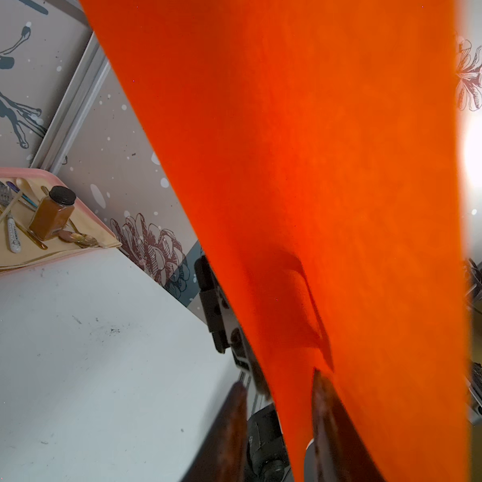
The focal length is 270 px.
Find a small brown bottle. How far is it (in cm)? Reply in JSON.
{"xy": [57, 205], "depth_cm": 54.1}
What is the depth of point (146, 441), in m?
0.436
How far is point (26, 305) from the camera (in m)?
0.462
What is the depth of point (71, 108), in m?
0.677
